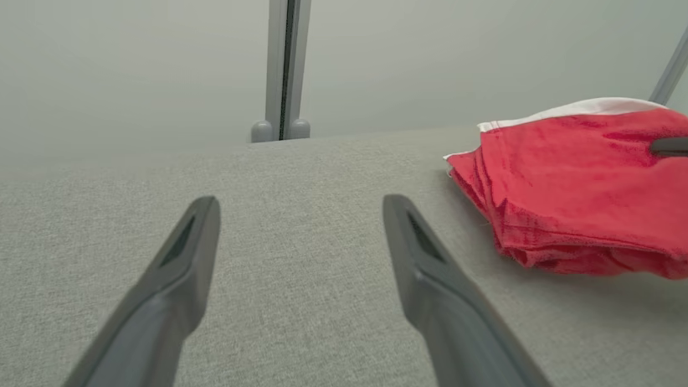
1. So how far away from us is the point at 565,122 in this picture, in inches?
The depth is 12.9 inches.
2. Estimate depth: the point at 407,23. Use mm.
It's 738 millimeters away.
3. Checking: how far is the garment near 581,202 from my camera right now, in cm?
It's roughly 26.5 centimeters from the lens.
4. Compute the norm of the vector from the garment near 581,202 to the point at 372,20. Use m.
About 0.549 meters, straight-line.
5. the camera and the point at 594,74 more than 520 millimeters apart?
yes
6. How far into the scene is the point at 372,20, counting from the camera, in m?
0.710 meters or so.
